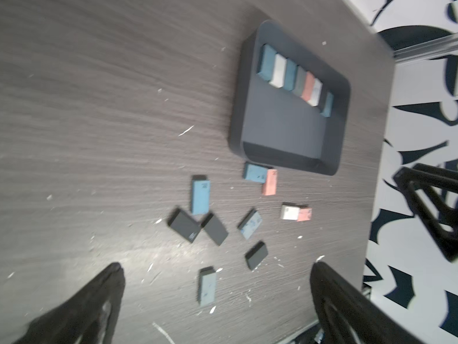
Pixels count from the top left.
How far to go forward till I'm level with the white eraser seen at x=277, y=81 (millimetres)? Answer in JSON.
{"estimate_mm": 292}
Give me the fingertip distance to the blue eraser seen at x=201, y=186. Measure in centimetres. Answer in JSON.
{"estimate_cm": 18.2}
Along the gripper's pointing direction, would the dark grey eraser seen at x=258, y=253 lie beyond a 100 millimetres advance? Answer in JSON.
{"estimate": true}
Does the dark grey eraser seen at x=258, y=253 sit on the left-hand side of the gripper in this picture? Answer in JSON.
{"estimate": false}
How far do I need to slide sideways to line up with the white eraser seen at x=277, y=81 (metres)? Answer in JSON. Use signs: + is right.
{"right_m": 0.109}
